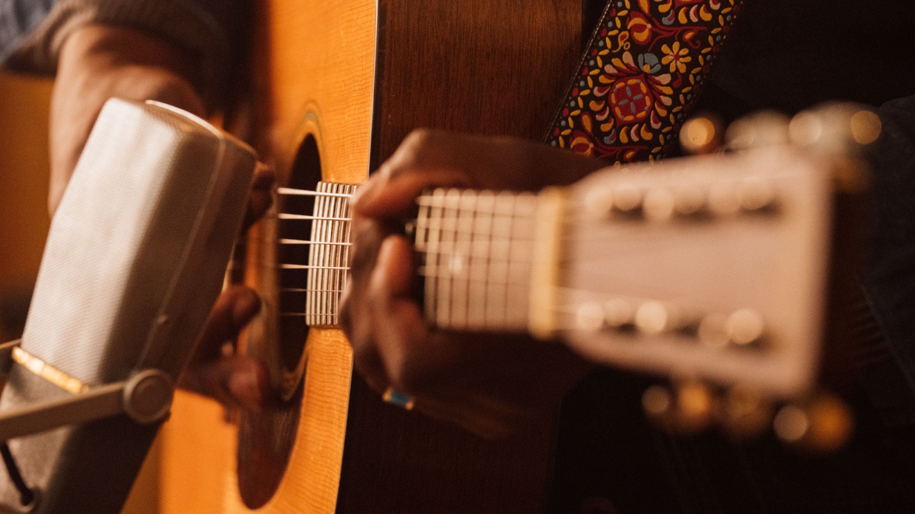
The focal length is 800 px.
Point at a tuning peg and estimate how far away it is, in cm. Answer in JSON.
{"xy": [835, 127], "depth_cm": 19.4}
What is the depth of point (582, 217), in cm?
23.5
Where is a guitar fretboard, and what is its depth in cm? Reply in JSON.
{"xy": [476, 257], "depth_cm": 26.3}
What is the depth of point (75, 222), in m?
0.347
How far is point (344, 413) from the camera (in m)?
0.378
